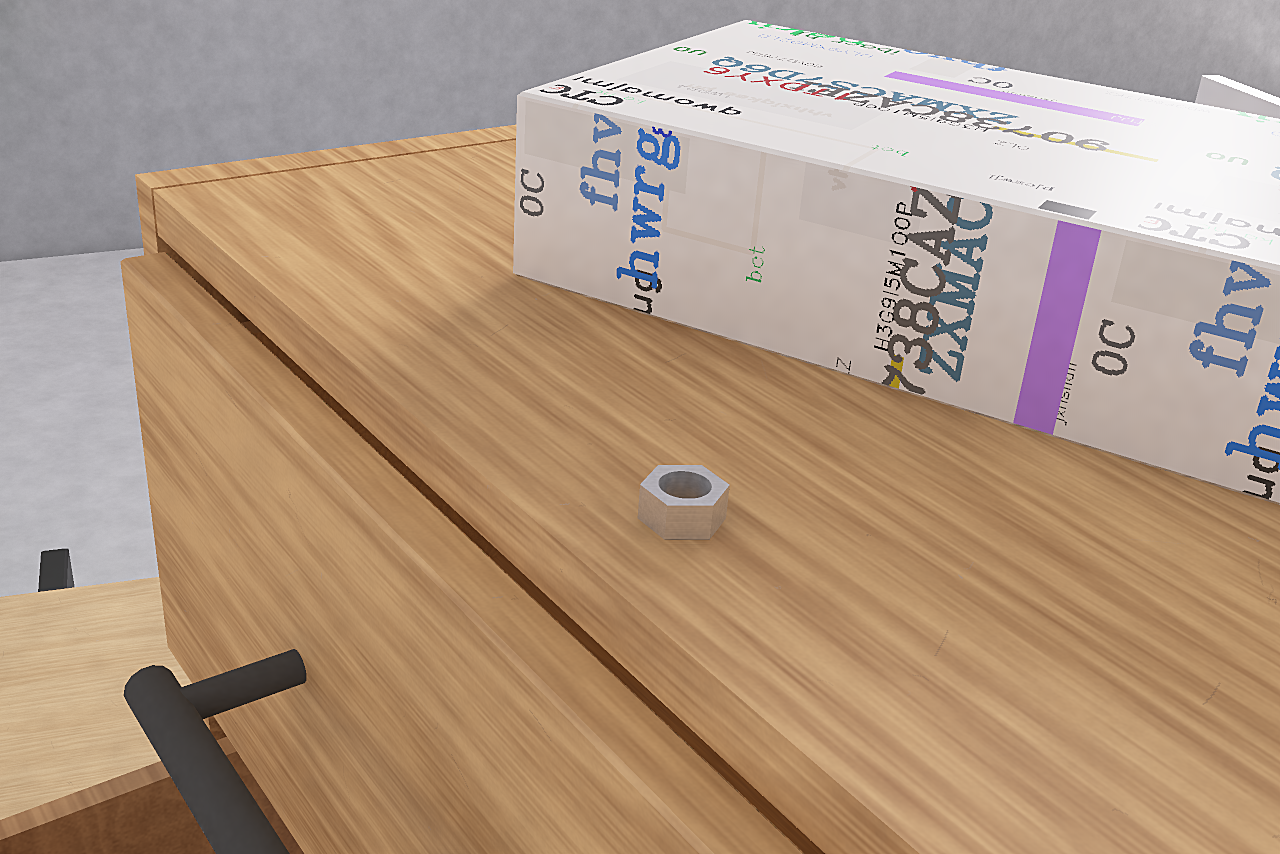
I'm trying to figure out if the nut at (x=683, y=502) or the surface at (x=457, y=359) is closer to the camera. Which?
The nut at (x=683, y=502)
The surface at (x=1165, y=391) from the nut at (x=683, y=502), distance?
Approx. 9.4 centimetres
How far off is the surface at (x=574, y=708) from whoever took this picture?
Approx. 20.3 centimetres
